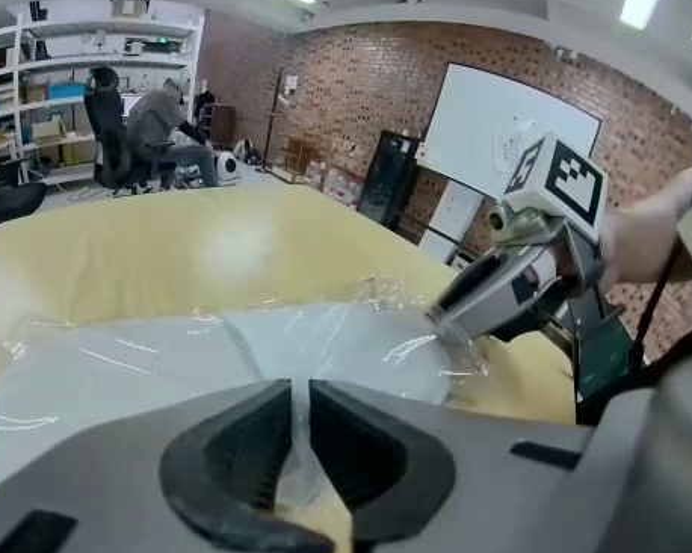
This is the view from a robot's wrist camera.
Does the brick wall at (417,74) fall at a range of less than 80 centimetres from the camera?
a) No b) Yes
Answer:
a
Of the spot at pixel (413,287) and the whiteboard at (491,136), which one is farther from the camera?
a) the whiteboard at (491,136) b) the spot at pixel (413,287)
Answer:
a
Depth to the spot at pixel (271,265), please.
a) 47 centimetres b) 23 centimetres
Answer:
b
Would the spot at pixel (283,117) be farther from the viewpoint than the spot at pixel (111,376)?
a) Yes b) No
Answer:
a
Need depth of the spot at pixel (367,111) from the camera.
a) 1999 centimetres b) 246 centimetres c) 995 centimetres d) 495 centimetres
Answer:
b
